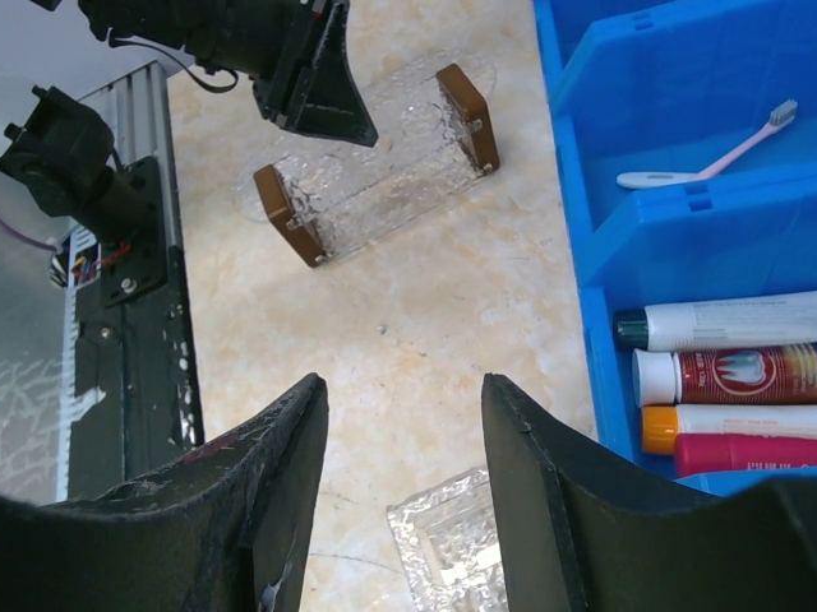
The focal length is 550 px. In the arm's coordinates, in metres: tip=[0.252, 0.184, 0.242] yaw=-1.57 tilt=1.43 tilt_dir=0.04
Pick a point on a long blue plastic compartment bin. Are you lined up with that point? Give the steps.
Long blue plastic compartment bin: at (670, 73)
Where the gripper would land if it went straight down: (509, 532)
Gap right in the image ≈ 0.145 m
Gap up in the image ≈ 0.280 m
Image right, in the arm's axes = (cos(yaw), sin(yaw)) = (cos(-1.57), sin(-1.57)) = (0.001, -1.000)
Image up, in the arm's axes = (-sin(yaw), cos(yaw)) = (1.000, 0.001)
Move = gap right × image right + gap up × image up = 0.145 × (0.001, -1.000) + 0.280 × (1.000, 0.001) = (0.280, -0.145) m
Goal = tip + move = (0.252, 0.184) + (0.280, -0.145) = (0.532, 0.039) m
Distance to move = √(0.280² + (-0.145)²) = 0.315 m
Lined up (within 0.02 m)? 0.315 ≥ 0.02, so no
